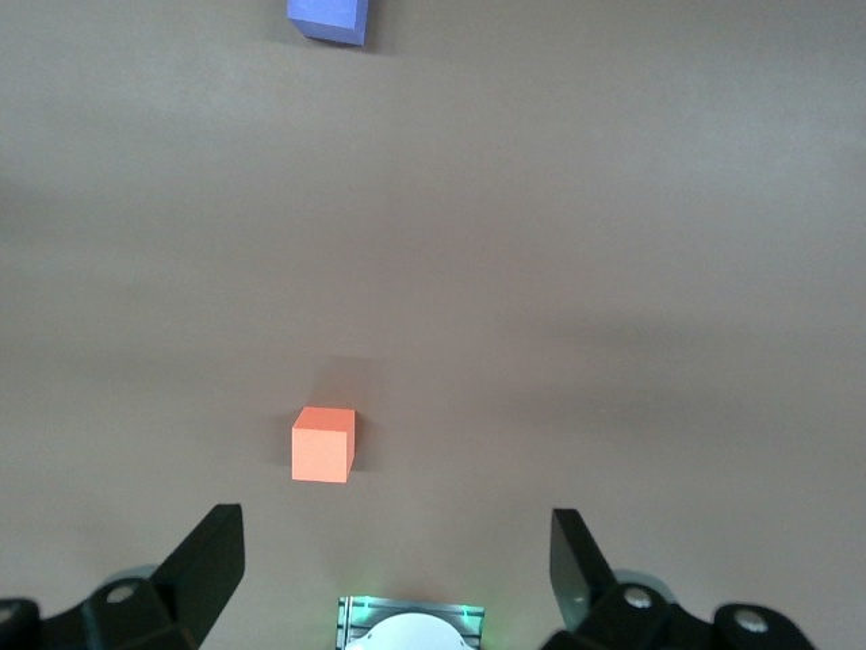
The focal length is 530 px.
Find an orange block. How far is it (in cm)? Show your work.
Location: (322, 432)
Edge pixels: (321, 481), (325, 408)
Size in the image = √((325 - 321)² + (481 - 408)²) = 73 px
Real size ≈ 8.1 cm
Distance = focal length × real size / size in the image = 530 × 8.1 / 73 = 58.8 cm
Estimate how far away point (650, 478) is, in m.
0.64
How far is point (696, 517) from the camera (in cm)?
66.1
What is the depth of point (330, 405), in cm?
61.5
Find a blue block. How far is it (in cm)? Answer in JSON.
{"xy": [338, 20], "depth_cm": 45.1}
